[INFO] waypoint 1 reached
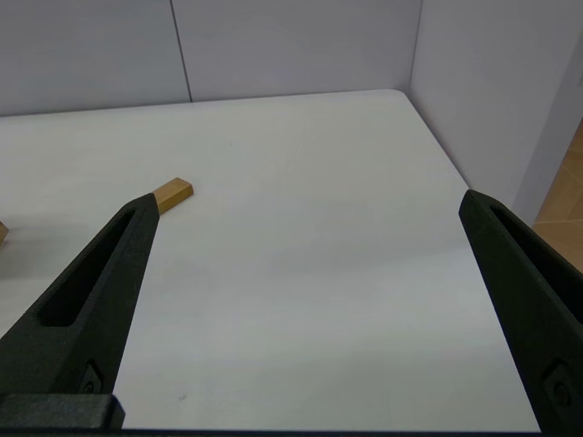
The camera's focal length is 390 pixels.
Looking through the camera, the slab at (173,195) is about 45.0 cm away.
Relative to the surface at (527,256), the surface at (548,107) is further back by 23.3 cm.
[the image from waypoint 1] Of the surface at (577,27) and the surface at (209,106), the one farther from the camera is the surface at (209,106).
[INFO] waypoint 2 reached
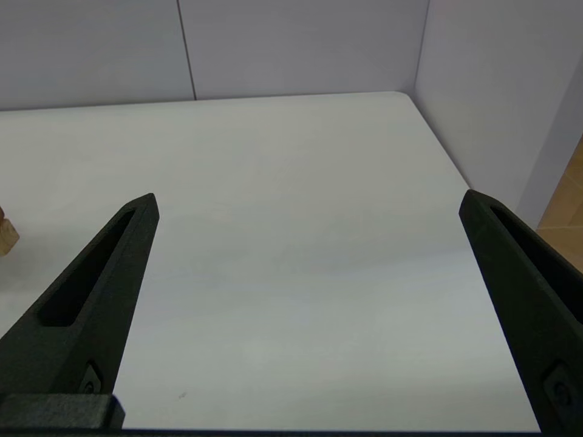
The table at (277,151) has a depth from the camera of 54.9 cm.
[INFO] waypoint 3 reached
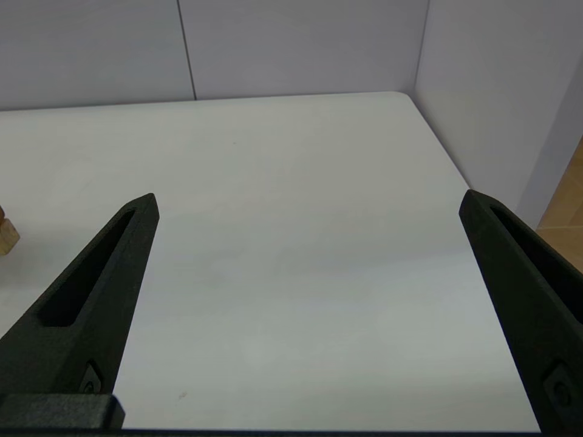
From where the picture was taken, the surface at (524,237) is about 10.3 cm away.
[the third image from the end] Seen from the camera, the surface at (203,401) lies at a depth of 27.6 cm.
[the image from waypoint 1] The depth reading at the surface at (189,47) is 61.2 cm.
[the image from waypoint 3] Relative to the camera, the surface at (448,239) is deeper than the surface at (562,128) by 6.5 cm.
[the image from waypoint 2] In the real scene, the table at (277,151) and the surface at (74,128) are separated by 35.2 cm, point to point.
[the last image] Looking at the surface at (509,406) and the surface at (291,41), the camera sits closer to the surface at (509,406).
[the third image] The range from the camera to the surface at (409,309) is 33.5 cm.
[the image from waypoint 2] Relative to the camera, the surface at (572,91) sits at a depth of 31.7 cm.
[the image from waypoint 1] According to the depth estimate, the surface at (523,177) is 37.1 cm from the camera.
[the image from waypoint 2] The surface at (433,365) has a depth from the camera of 29.5 cm.
